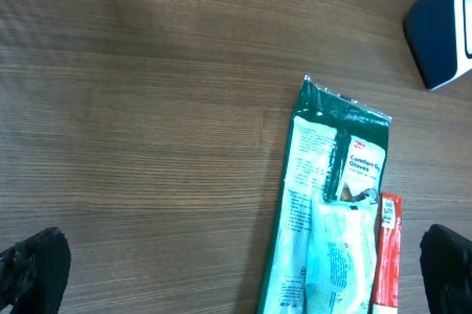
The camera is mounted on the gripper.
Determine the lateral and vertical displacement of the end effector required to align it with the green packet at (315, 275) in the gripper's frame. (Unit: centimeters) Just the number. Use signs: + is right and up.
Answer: [+6.5, -19.2]
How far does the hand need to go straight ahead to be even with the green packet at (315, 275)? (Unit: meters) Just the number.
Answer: 0.152
